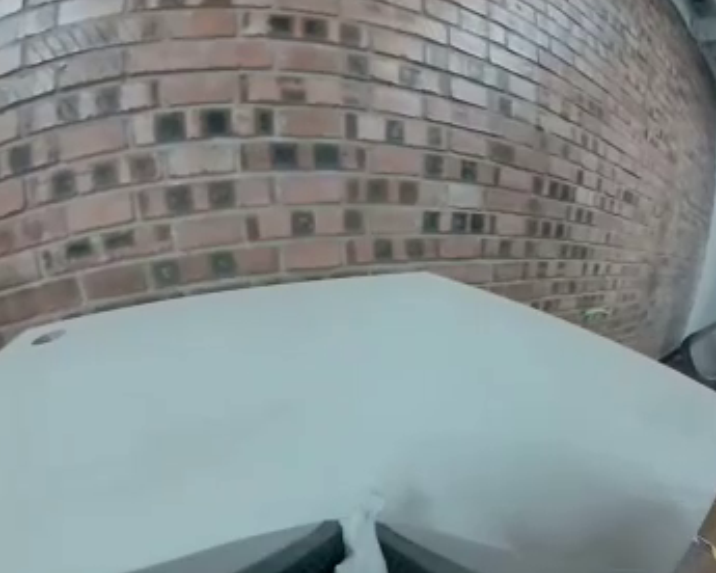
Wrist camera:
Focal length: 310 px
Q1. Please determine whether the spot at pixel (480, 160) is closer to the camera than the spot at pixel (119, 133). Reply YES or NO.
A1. NO

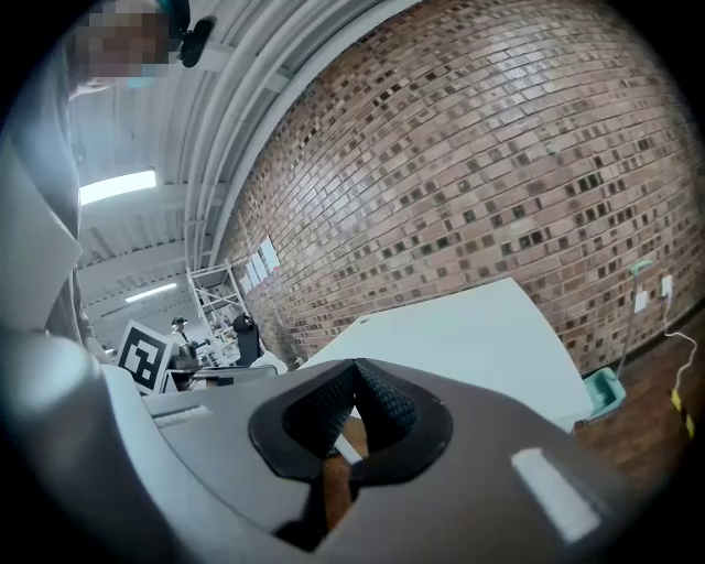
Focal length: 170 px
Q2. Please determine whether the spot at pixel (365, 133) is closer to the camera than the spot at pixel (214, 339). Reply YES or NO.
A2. YES

